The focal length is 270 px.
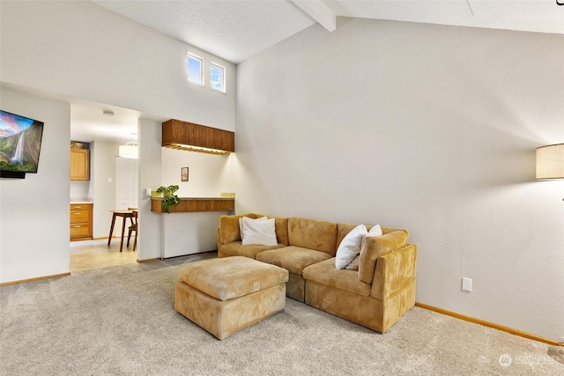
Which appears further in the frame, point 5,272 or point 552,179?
point 5,272

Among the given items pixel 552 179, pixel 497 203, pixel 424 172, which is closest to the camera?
pixel 552 179

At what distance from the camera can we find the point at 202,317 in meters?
2.29

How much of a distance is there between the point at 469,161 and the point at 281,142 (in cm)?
262

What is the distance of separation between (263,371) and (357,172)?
2.47 m

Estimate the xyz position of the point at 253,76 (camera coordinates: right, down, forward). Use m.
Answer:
(-0.53, -2.06, 5.01)

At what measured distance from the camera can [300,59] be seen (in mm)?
4215

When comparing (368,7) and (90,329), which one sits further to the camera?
(368,7)

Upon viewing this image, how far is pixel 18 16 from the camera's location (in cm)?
305

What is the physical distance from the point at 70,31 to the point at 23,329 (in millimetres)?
3385

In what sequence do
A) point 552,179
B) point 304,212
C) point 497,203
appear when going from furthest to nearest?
point 304,212
point 497,203
point 552,179

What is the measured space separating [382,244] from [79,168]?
23.2 feet

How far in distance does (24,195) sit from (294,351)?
3.80m

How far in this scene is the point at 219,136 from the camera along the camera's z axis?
5.10m

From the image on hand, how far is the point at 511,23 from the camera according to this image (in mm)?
2332

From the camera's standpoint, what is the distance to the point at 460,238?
106 inches

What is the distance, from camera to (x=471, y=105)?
265cm

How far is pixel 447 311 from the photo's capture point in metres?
2.73

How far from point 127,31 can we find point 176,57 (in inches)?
30.0

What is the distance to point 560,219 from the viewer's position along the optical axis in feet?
7.23

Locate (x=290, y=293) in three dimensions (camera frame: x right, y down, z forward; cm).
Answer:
(9, 119, 305)

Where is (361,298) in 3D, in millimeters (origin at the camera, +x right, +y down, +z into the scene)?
(703, 978, 2395)

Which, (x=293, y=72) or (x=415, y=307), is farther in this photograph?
(x=293, y=72)
